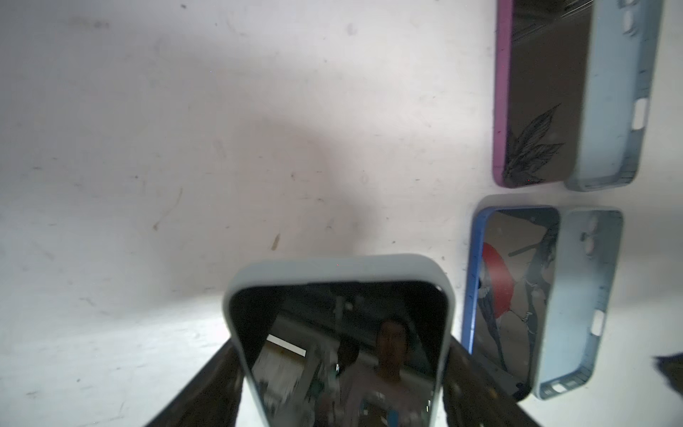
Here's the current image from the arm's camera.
1. Is the separation between the spot at (452,166) and the camera under 8cm? Return a boolean.
false
2. Please report the distance between the lens and the spot at (60,281). No need to be exact.
The depth of the spot at (60,281) is 10cm.
3. What's the straight distance from the spot at (100,231) over to the spot at (452,166)? No need to be exact.
distance from the spot at (100,231) to the spot at (452,166) is roughly 18cm
4. Looking at this photo, what's the depth of the spot at (553,72)? No need to be exact.
The camera's distance to the spot at (553,72) comes out to 15cm.
5. Depth estimate for the spot at (497,243), please. No need to be exact.
From the viewpoint of this photo, the spot at (497,243) is 16cm away.
